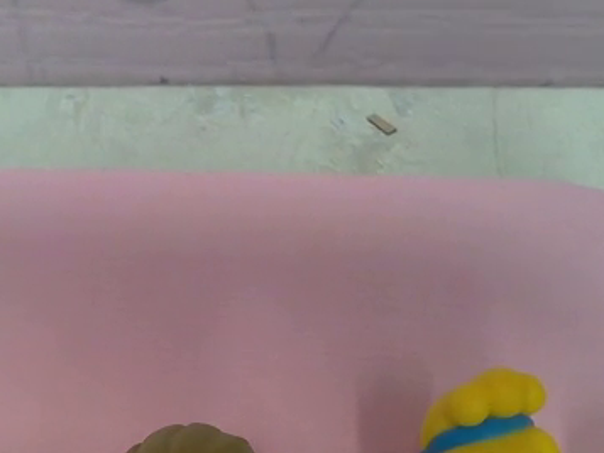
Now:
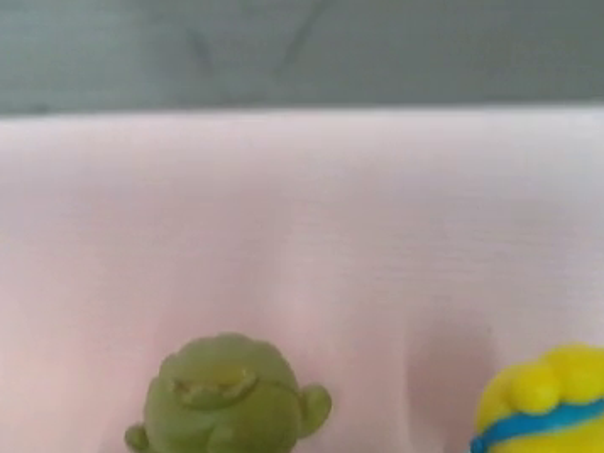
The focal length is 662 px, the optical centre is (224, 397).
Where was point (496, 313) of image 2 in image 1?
[434, 362]
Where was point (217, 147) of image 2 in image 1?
[186, 218]
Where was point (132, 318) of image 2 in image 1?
[107, 362]
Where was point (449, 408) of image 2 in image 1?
[395, 442]
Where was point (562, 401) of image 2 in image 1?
[491, 413]
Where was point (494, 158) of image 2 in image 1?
[429, 234]
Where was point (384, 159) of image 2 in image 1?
[335, 233]
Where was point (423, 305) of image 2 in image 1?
[371, 354]
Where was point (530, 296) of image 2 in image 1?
[462, 348]
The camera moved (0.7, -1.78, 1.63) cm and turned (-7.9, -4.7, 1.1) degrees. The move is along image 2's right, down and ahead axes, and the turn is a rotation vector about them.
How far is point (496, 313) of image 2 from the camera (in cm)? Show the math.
Match in image 1: (434, 362)
Lens distortion: small
With the camera's turn undone = (434, 362) rotated by (7.9, 4.7, -1.1) degrees = (498, 262)
Disparity in y = 262 - 313 = -51 px
Pixels from centre = 262 - 397 = -135 px
Depth = (focal length * move down - pixels from centre * move ahead) / disparity = (662 * (-1.78) - (-135) * 1.63) / (-51) = (-1178.36 - (-220.05)) / (-51) = -958.31 / (-51) = 18.8 cm
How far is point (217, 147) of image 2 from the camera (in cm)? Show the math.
Match in image 1: (186, 218)
Lens distortion: small
With the camera's turn undone = (186, 218) rotated by (7.9, 4.7, -1.1) degrees = (235, 116)
Disparity in y = 116 - 147 = -31 px
Pixels from centre = 116 - 397 = -281 px
Depth = (focal length * move down - pixels from centre * move ahead) / disparity = (662 * (-1.78) - (-281) * 1.63) / (-31) = (-1178.36 - (-458.03)) / (-31) = -720.33 / (-31) = 23.2 cm
